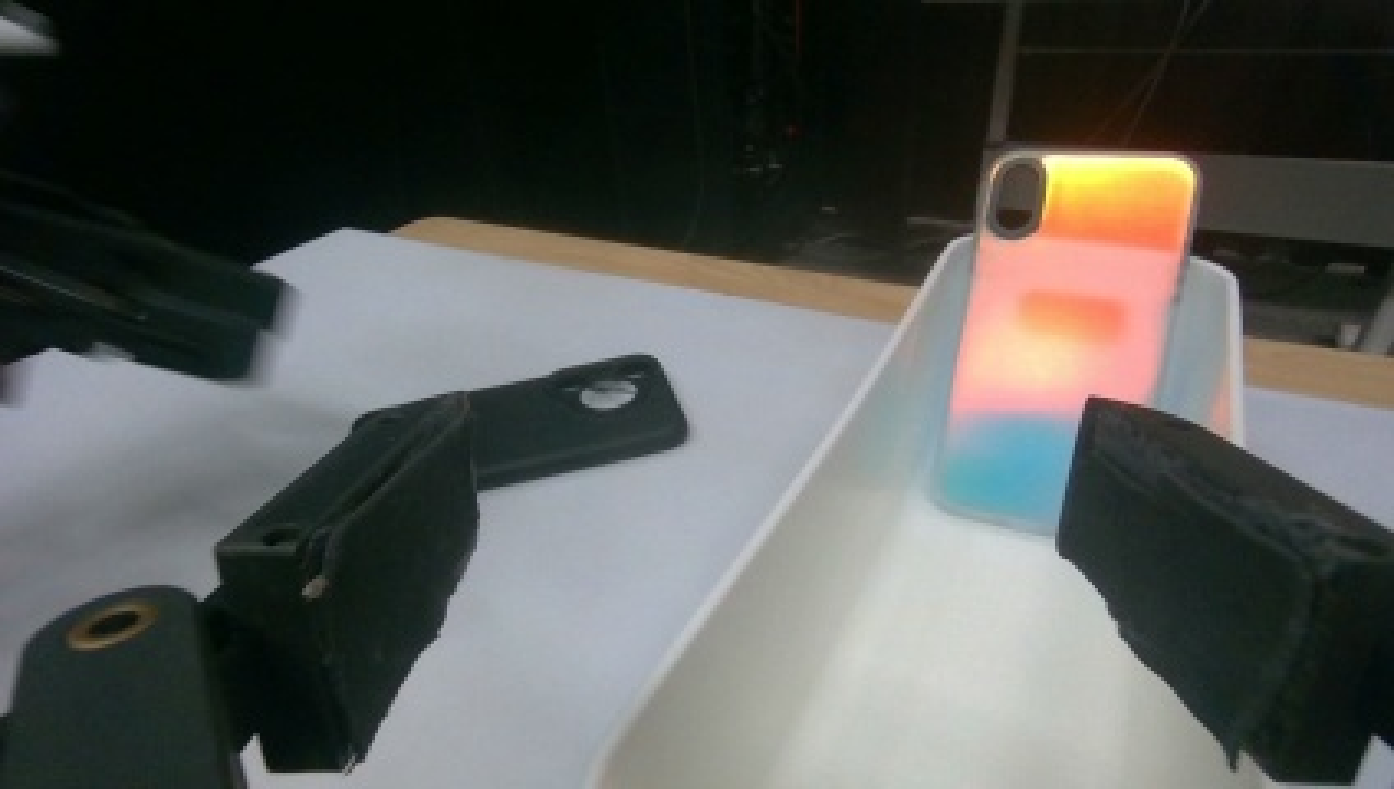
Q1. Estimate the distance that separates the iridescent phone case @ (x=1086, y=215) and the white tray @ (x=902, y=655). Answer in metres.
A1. roughly 0.176 m

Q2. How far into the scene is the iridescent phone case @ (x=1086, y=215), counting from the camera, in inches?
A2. roughly 10.5 in

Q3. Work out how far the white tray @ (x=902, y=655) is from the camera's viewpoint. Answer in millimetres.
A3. roughly 239 mm

